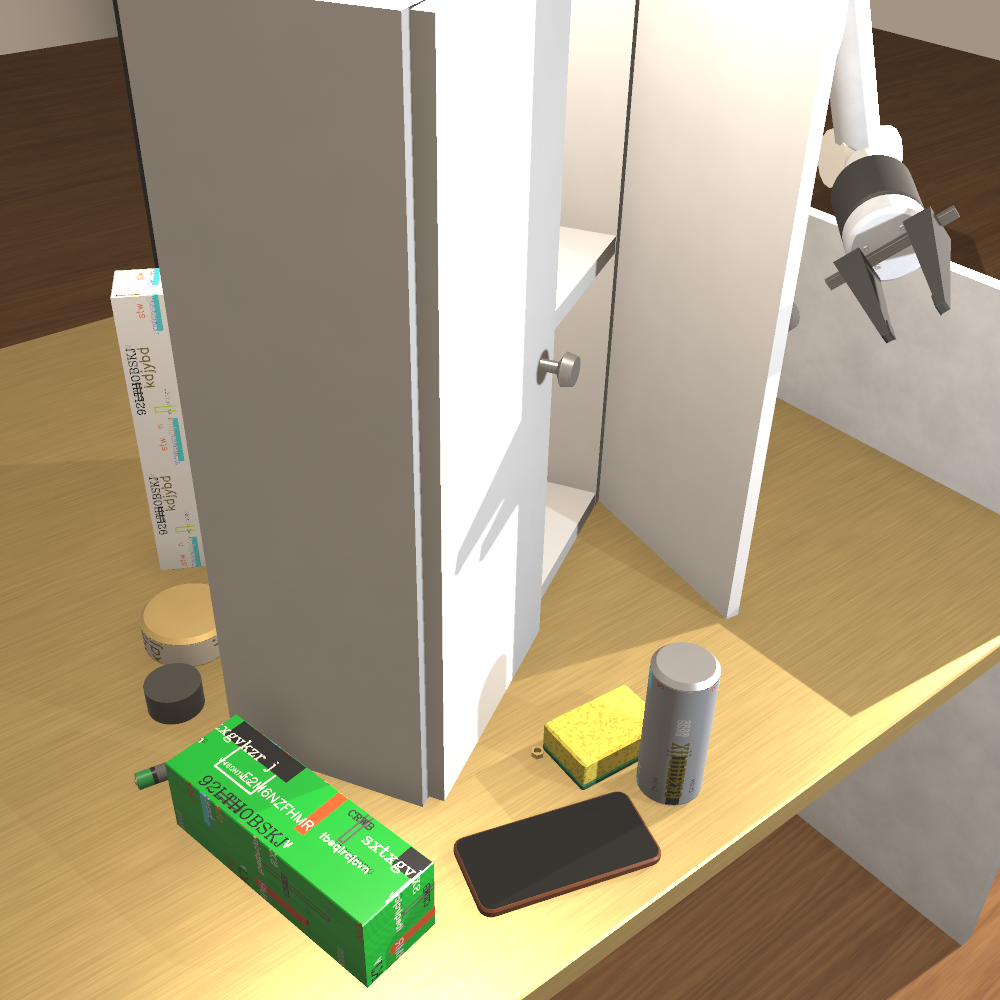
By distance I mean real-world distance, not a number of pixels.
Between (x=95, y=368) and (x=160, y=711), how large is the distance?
65.1 cm

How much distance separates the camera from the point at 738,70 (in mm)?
917

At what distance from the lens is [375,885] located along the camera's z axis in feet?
2.647

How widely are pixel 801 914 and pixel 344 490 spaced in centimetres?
111.5

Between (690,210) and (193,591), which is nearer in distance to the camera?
(690,210)

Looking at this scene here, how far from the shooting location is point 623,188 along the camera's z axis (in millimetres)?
1096

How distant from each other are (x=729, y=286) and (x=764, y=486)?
382 millimetres

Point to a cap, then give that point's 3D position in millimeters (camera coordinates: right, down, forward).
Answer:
(174,693), at (-275, 164, 1013)

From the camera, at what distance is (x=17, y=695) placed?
1.044m

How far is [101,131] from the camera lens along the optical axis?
4.125 metres

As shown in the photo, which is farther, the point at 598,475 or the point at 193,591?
the point at 598,475

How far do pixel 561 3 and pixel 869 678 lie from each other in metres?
0.642

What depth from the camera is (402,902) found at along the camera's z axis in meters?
0.811

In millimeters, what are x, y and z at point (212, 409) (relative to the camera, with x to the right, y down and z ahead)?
(-193, -61, 802)

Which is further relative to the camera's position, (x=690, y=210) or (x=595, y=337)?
(x=595, y=337)

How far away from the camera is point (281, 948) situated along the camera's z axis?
33.31 inches

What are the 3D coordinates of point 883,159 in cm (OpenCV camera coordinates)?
(34.8, -30.9, 108.6)

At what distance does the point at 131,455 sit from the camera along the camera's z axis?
4.443 ft
